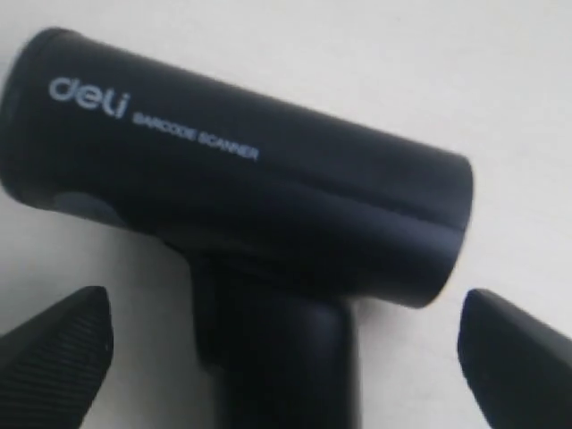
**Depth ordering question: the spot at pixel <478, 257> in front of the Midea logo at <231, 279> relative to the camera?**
I can't spot any Midea logo.

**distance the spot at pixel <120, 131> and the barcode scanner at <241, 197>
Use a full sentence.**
The straight-line distance between the spot at pixel <120, 131> and the barcode scanner at <241, 197> is 3.1 centimeters.

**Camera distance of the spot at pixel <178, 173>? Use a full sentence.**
The spot at pixel <178, 173> lies at roughly 10.0 centimeters from the camera.

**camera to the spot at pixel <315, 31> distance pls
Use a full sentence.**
The camera is separated from the spot at pixel <315, 31> by 17.3 centimeters.

